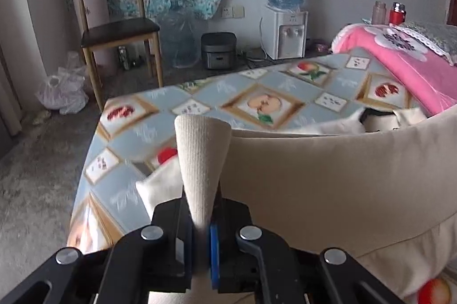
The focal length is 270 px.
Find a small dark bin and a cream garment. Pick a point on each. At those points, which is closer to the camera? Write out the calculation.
Small dark bin: pixel (217, 44), depth ≈ 169.5 cm
Cream garment: pixel (404, 199), depth ≈ 14.7 cm
Comparison: 14.7 < 169.5
Answer: cream garment
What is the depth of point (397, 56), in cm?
60.5
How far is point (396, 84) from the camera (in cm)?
51.4
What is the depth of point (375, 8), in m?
1.061
